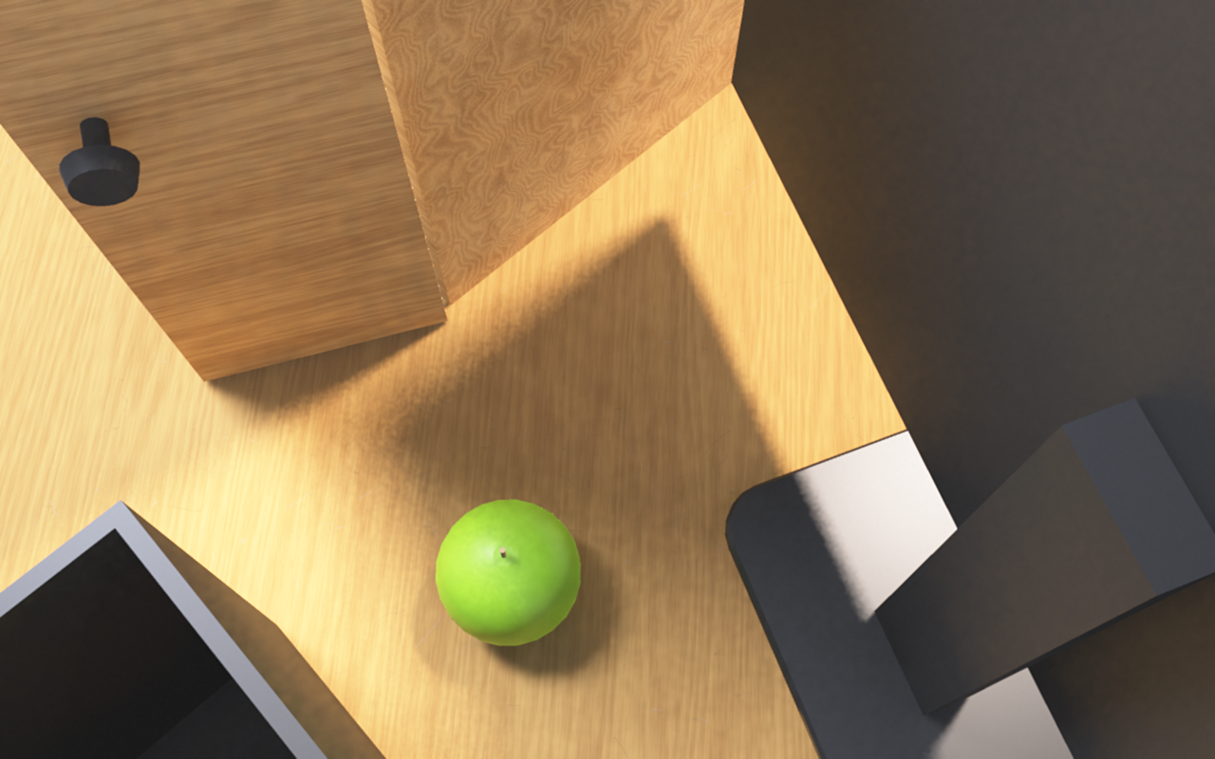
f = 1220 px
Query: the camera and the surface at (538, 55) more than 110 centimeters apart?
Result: No.
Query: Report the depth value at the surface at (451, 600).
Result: ~57.7 centimeters.
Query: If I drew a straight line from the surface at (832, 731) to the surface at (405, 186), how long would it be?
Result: ~32.9 centimeters.
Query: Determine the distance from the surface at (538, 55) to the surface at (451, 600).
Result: ~25.7 centimeters.
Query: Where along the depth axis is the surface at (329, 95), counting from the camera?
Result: ~47.8 centimeters.
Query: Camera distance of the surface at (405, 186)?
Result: ~55.0 centimeters.
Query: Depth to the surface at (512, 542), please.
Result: ~57.2 centimeters.
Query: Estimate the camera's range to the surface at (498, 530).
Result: ~57.5 centimeters.
